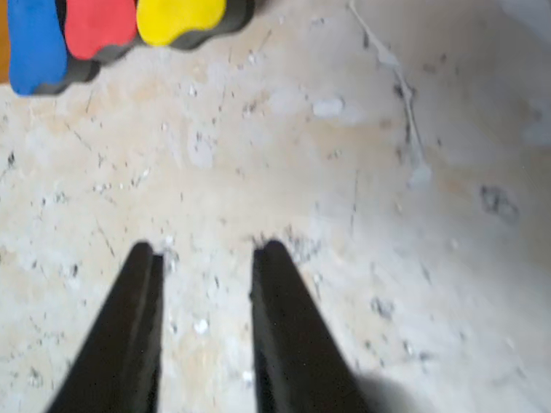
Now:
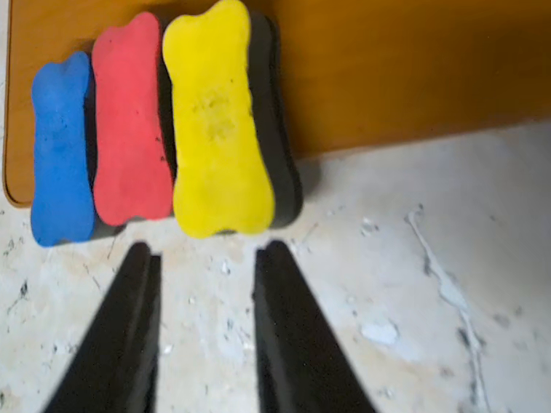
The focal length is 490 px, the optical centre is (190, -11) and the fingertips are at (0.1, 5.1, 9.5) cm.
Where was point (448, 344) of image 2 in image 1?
[386, 100]
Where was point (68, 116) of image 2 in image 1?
out of view
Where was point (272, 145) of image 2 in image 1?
out of view
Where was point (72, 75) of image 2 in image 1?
out of view
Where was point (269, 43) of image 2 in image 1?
out of view
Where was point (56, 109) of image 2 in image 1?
out of view
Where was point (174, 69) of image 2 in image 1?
out of view
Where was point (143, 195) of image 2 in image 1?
[109, 23]
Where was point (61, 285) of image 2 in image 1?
[45, 146]
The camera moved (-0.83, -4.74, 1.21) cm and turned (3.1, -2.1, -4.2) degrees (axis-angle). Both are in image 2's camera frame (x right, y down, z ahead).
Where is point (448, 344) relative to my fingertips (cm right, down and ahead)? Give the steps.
In image 1: (386, 100)
Lens distortion: small
Corrected for the turn = (386, 100) rotated by (-3.1, 2.1, 4.2) degrees = (400, 145)
Parallax in y = 145 − 344 = -199 px
Pixels from centre = 145 − (-11) = 156 px
Depth = (focal length × move down − pixels from centre × move ahead) ÷ parallax = (490 × (-4.74) − 156 × 1.21) ÷ (-199) = (-2322.6 − 188.76) ÷ (-199) = -2511.36 ÷ (-199) = 12.6 cm
Right of the camera ≈ 6.6 cm
Down from the camera ≈ 8.6 cm
From the fingertips = (right, down, depth) − fingertips = (6.6, 8.6, 12.6) − (0.1, 5.1, 9.5) = (6.5, 3.5, 3.1) cm
Is that point where the fingertips would close? no
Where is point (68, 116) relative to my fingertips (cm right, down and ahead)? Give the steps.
In image 1: out of view, so can't triangulate
Depth ≈ 20.2 cm
Right of the camera ≈ -5.1 cm
Down from the camera ≈ 4.9 cm
From the fingertips = (right, down, depth) − fingertips = (-5.1, 4.9, 20.2) − (0.1, 5.1, 9.5) = (-5.2, -0.2, 10.7) cm
Is that point where the fingertips would close? no
